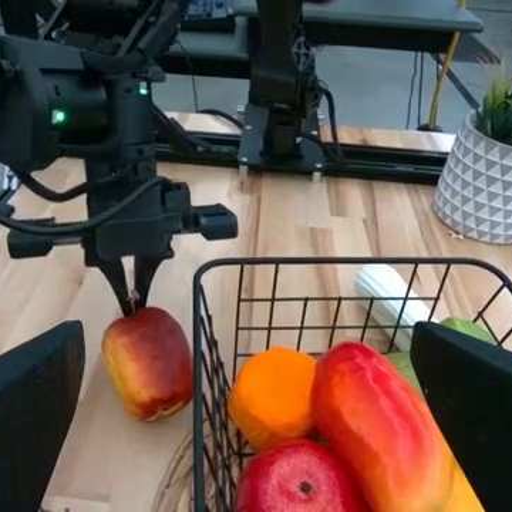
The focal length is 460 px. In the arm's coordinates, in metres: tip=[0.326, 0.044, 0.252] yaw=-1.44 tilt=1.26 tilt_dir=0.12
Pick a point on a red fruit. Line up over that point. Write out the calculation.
Red fruit: pixel (295, 478)
Spot straight below the gripper: below the image
Gap right in the image ≈ 0.041 m
Gap up in the image ≈ 0.052 m
Image right, in the arm's axes = (cos(yaw), sin(yaw)) = (cos(-1.44), sin(-1.44)) = (0.130, -0.991)
Image up, in the arm's axes = (-sin(yaw), cos(yaw)) = (0.991, 0.130)
Move = gap right · image right + gap up · image up = 0.041 · (0.130, -0.991) + 0.052 · (0.991, 0.130) = (0.057, -0.034) m
Target = tip + move = (0.326, 0.044) + (0.057, -0.034) = (0.383, 0.010) m
Length of the move = √(0.057² + (-0.034)²) = 0.066 m
Lined up to begin with (within 0.02 m)? 0.066 ≥ 0.02, so no
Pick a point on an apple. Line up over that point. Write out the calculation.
Apple: pixel (147, 354)
Spot straight below the gripper: below the image
Gap right in the image ≈ -0.055 m
Gap up in the image ≈ 0.154 m
Image right, in the arm's axes = (cos(yaw), sin(yaw)) = (cos(-1.44), sin(-1.44)) = (0.130, -0.991)
Image up, in the arm's axes = (-sin(yaw), cos(yaw)) = (0.991, 0.130)
Move = gap right · image right + gap up · image up = -0.055 · (0.130, -0.991) + 0.154 · (0.991, 0.130) = (0.145, 0.075) m
Target = tip + move = (0.326, 0.044) + (0.145, 0.075) = (0.471, 0.119) m
Length of the move = √(0.145² + 0.075²) = 0.163 m
Lined up to begin with (within 0.02 m)? 0.163 ≥ 0.02, so no
